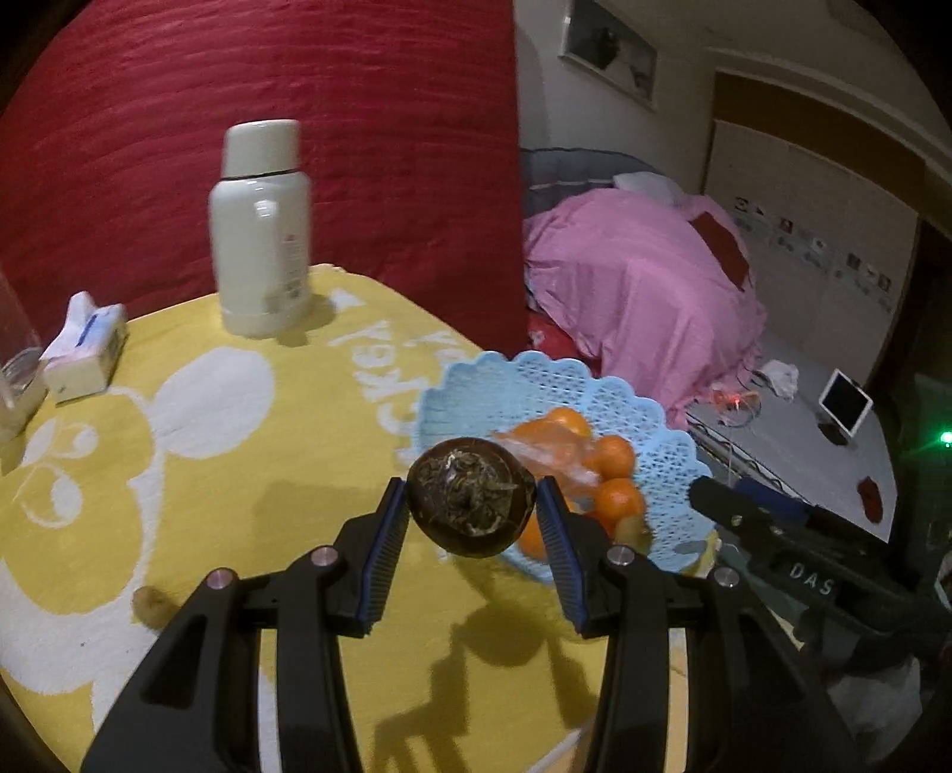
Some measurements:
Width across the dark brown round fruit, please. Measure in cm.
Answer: 4.2
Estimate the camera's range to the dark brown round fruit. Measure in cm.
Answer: 10.9
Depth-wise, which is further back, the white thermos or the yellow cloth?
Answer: white thermos
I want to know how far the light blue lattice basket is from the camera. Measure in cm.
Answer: 30.0
